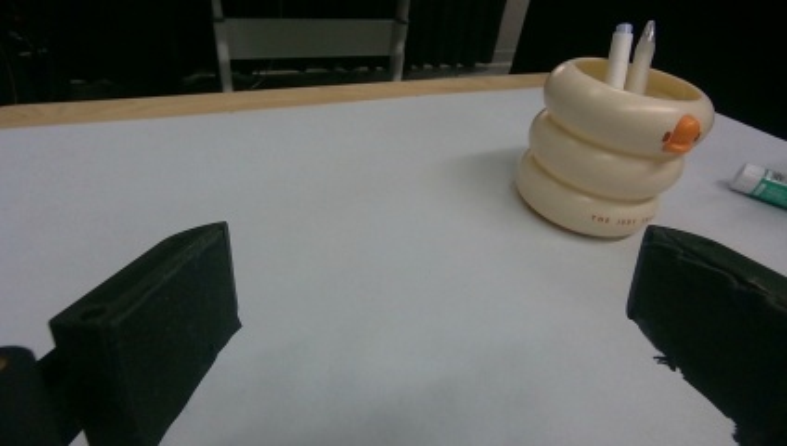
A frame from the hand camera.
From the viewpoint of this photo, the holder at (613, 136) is 9 inches away.
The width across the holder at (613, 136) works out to 4 inches.
